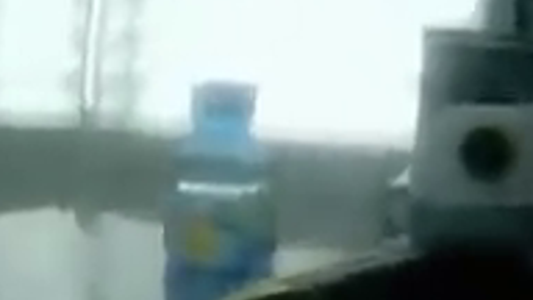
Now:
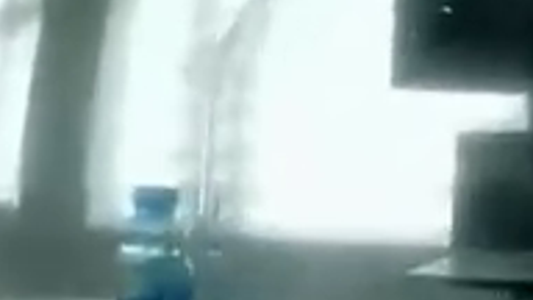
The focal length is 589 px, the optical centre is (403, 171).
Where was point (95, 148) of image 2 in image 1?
out of view
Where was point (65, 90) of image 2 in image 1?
out of view
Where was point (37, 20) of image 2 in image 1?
out of view
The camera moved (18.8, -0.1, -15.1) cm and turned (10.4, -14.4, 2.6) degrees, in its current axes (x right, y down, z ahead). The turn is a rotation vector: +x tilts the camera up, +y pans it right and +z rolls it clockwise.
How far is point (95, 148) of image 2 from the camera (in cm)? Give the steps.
Same point in image 1: out of view, so can't triangulate
Depth by eye: about 215.8 cm
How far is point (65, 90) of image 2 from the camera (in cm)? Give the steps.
Same point in image 1: out of view, so can't triangulate
Depth by eye: about 233.7 cm
